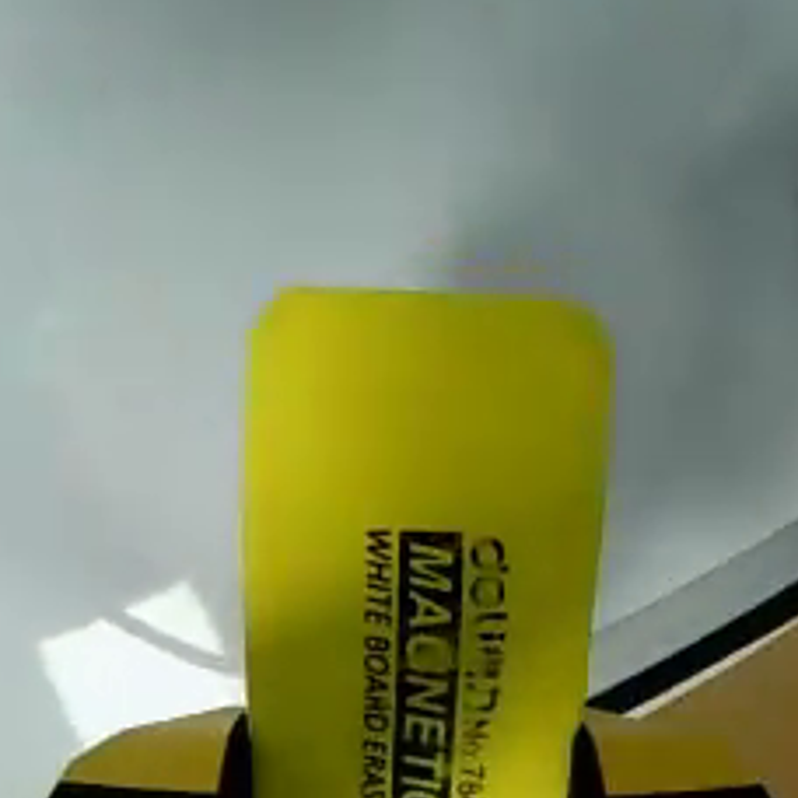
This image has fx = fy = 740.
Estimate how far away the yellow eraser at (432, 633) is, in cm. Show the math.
True size ~ 4.3 cm
Endpoints: (246, 633), (589, 633)
Apparent size = 589 - 246 = 343 px
Distance = focal length * true size / apparent size = 740 * 4.3 / 343 = 9.3 cm
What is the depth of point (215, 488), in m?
0.20
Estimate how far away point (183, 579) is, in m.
0.20
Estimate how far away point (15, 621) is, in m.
0.20
